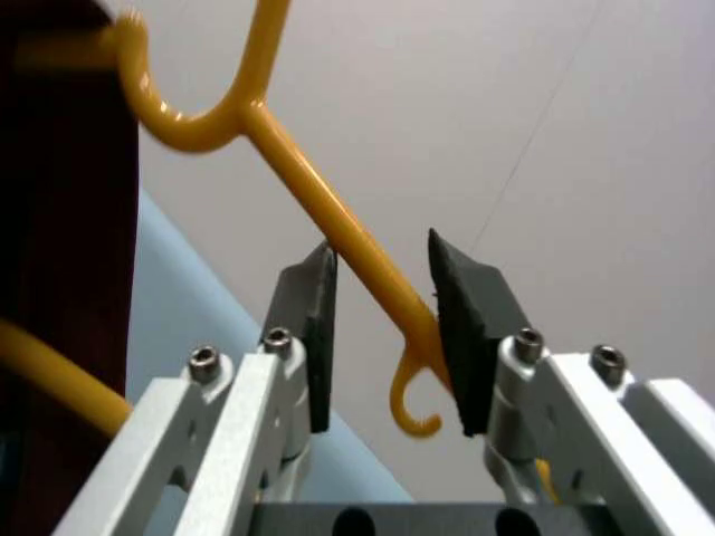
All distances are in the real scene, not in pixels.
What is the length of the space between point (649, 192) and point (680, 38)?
0.19 m

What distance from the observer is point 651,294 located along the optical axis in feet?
1.91

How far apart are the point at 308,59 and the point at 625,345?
66.3 centimetres

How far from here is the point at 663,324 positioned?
56.6 centimetres

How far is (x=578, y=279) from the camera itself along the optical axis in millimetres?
619

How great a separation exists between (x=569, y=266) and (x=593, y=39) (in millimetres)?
290

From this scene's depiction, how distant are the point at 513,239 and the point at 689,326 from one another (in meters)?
0.27

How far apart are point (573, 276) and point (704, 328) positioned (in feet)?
0.60

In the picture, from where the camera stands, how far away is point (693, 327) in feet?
1.82

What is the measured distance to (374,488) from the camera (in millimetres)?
573

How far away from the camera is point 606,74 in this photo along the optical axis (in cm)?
60.5

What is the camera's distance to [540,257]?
2.087 feet

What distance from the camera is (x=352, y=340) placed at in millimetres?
682

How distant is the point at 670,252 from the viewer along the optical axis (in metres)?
0.59

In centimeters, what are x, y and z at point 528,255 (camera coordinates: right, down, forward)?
(30.9, -2.0, 63.9)

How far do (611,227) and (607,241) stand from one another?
0.02 m

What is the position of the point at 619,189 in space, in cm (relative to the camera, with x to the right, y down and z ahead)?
(45.2, -10.4, 61.2)

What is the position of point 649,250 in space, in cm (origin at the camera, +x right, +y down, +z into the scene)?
(49.4, -2.5, 60.0)
